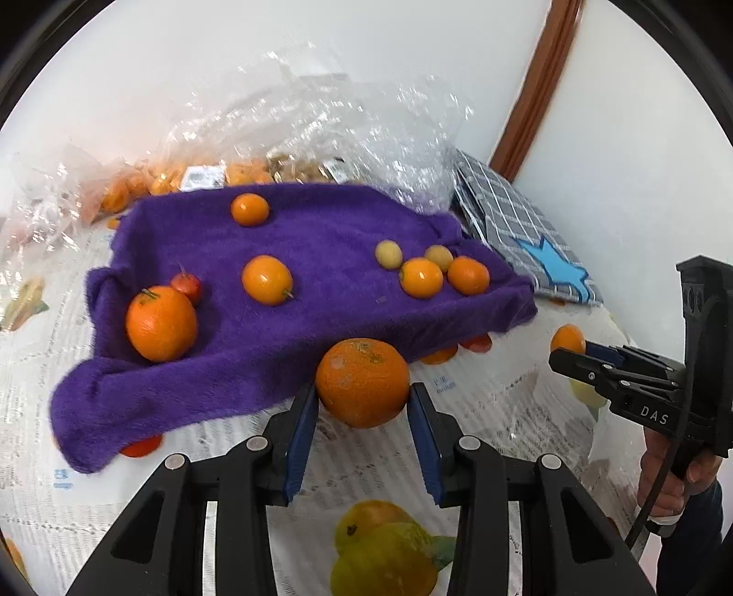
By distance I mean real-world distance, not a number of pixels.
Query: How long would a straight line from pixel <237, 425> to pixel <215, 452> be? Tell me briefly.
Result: About 1.9 cm apart.
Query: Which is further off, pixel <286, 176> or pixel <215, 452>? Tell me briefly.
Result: Pixel <286, 176>, by depth.
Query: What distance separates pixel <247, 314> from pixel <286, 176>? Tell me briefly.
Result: ~23.5 cm
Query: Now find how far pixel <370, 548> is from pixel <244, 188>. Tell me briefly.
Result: About 30.4 cm, straight-line.
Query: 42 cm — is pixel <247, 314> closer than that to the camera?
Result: Yes.
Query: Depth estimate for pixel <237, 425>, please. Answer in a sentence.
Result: That's 12.7 cm.
